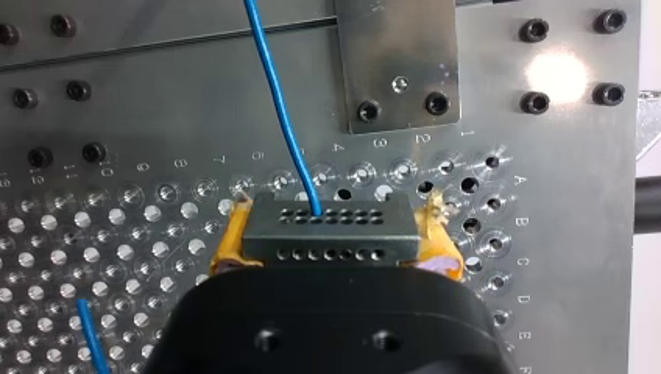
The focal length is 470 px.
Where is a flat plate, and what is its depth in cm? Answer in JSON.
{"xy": [398, 63], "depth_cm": 21.0}
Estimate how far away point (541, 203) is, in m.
0.223
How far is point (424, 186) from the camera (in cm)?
23.0
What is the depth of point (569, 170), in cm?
21.8
